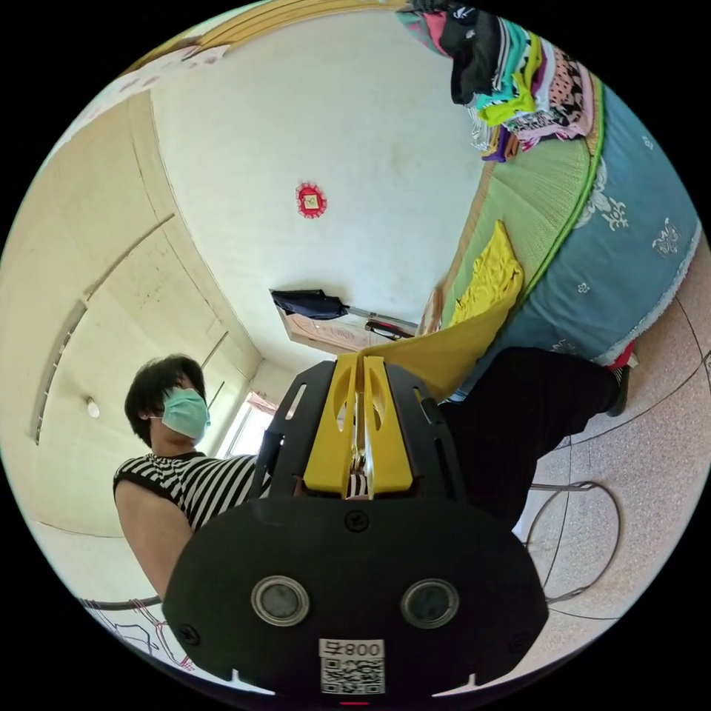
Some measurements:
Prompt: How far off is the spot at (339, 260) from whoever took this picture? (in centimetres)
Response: 201.5cm

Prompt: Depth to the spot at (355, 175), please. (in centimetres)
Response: 122.8cm

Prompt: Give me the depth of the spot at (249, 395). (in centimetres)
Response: 447.2cm

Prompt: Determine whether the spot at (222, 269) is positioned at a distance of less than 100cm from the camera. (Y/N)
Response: N

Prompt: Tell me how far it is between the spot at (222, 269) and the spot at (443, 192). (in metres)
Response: 3.108m

